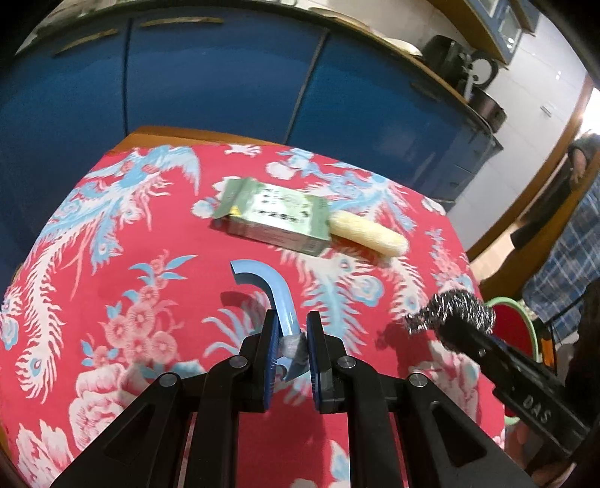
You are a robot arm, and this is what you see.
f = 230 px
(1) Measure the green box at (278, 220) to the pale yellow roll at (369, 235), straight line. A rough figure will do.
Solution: 8 centimeters
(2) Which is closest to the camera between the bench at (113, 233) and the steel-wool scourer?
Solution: the steel-wool scourer
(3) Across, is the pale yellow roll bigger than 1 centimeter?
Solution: yep
